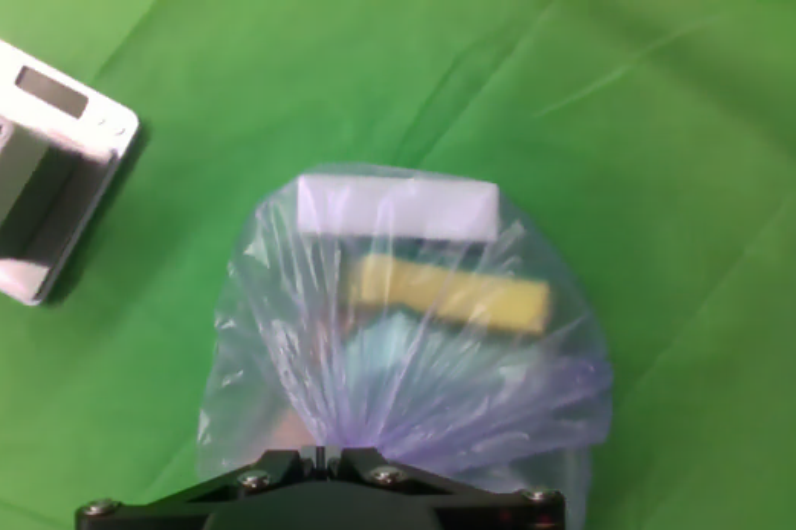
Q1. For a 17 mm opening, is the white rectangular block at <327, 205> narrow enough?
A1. No.

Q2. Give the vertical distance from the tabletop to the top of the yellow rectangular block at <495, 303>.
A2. 89 mm.

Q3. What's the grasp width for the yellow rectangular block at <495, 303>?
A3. 23 mm.

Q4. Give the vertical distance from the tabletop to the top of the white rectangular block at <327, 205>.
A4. 76 mm.

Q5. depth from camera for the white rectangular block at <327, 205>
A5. 330 mm.

